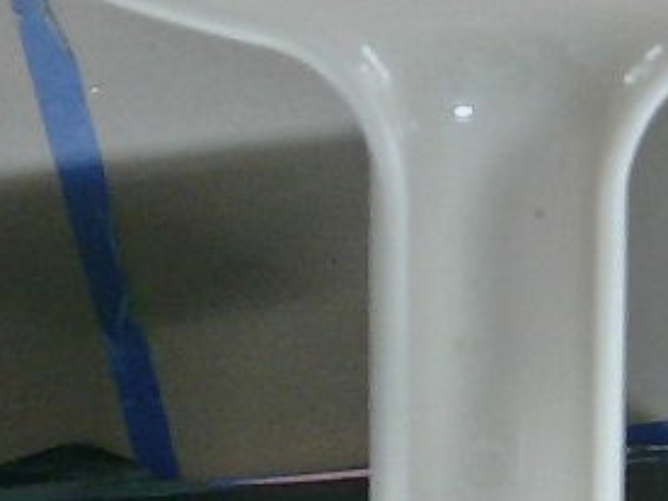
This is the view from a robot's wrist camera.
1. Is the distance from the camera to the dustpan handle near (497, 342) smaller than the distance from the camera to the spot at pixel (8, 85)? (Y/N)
Y.
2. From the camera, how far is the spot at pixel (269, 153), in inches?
About 9.4 in.
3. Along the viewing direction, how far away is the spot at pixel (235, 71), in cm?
About 23.3 cm.
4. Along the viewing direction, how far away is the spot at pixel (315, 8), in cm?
About 17.6 cm.
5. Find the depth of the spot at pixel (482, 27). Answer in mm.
About 139 mm.
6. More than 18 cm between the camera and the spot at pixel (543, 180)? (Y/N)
N.
